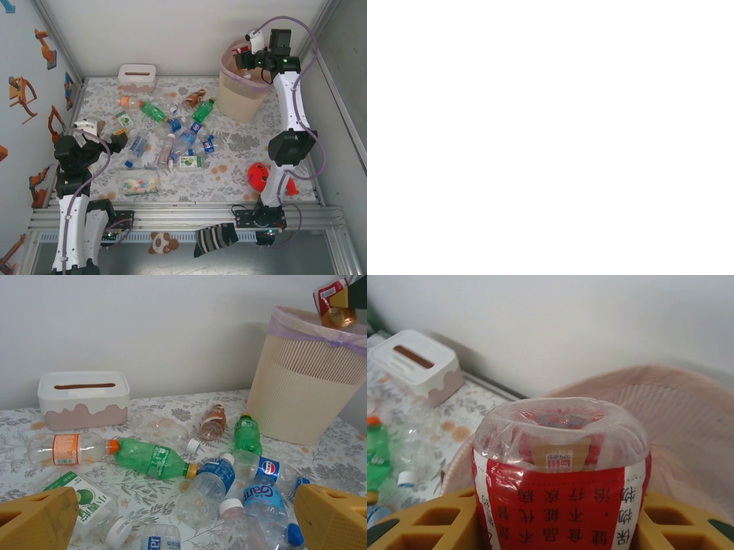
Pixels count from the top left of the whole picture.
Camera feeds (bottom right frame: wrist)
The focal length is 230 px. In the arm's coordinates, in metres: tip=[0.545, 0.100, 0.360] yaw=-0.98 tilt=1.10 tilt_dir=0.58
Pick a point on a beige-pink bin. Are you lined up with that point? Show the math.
Beige-pink bin: at (694, 418)
Where the gripper would land, going straight down: (552, 494)
Offset right in the image ~ 0.135 m
Offset up in the image ~ 0.091 m
Image right, in the arm's axes = (cos(yaw), sin(yaw)) = (cos(-0.98), sin(-0.98)) = (0.557, -0.830)
Image up, in the arm's axes = (-sin(yaw), cos(yaw)) = (0.830, 0.557)
Move = offset right * image right + offset up * image up = 0.135 * (0.557, -0.830) + 0.091 * (0.830, 0.557) = (0.151, -0.061) m
New position = tip + move = (0.545, 0.100) + (0.151, -0.061) = (0.696, 0.039) m
Distance to move = sqrt(0.151**2 + (-0.061)**2) = 0.163 m
Lined up (within 0.02 m)? 0.163 >= 0.02, so no
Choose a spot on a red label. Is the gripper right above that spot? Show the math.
Red label: at (562, 504)
Where the gripper would land, going straight down: (552, 494)
Offset right in the image ~ 0.002 m
Offset up in the image ~ -0.013 m
Image right, in the arm's axes = (cos(yaw), sin(yaw)) = (cos(-0.98), sin(-0.98)) = (0.557, -0.830)
Image up, in the arm's axes = (-sin(yaw), cos(yaw)) = (0.830, 0.557)
Move = offset right * image right + offset up * image up = 0.002 * (0.557, -0.830) + (-0.013) * (0.830, 0.557) = (-0.010, -0.009) m
New position = tip + move = (0.545, 0.100) + (-0.010, -0.009) = (0.535, 0.091) m
Distance to move = sqrt((-0.010)**2 + (-0.009)**2) = 0.013 m
Lined up (within 0.02 m)? 0.013 < 0.02, so yes
